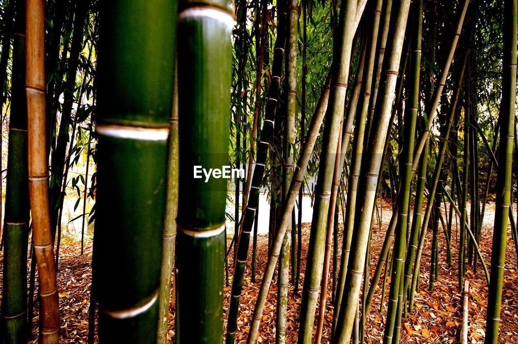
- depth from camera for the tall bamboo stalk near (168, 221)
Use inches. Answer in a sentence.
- The range from the camera to the tall bamboo stalk near (168, 221) is 42.1 inches.
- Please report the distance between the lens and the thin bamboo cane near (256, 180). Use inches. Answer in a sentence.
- By my estimate, the thin bamboo cane near (256, 180) is 53.0 inches from the camera.
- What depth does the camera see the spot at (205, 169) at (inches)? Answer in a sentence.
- The estimated depth of the spot at (205, 169) from the camera is 22.3 inches.
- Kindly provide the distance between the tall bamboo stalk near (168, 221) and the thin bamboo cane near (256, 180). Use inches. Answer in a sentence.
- The vector from the tall bamboo stalk near (168, 221) to the thin bamboo cane near (256, 180) has a length of 17.3 inches.
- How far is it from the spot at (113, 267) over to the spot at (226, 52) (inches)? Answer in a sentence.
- In the real scene, the spot at (113, 267) and the spot at (226, 52) are separated by 18.0 inches, point to point.
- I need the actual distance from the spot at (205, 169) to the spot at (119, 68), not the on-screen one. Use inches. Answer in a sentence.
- The distance separating the spot at (205, 169) and the spot at (119, 68) is roughly 9.2 inches.
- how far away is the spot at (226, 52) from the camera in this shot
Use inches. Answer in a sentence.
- Along the camera's viewing axis, the spot at (226, 52) is 22.5 inches out.
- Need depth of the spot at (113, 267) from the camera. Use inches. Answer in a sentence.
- The camera's distance to the spot at (113, 267) comes out to 21.6 inches.
